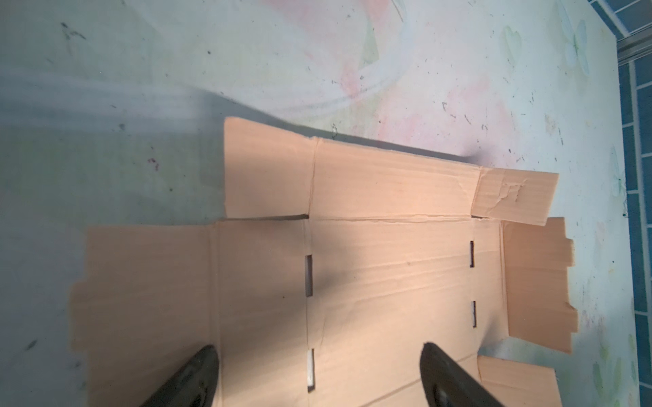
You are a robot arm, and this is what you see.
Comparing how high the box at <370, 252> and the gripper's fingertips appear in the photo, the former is higher.
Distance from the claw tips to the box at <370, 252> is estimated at 6.2 cm.
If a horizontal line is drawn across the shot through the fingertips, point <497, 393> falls below it.
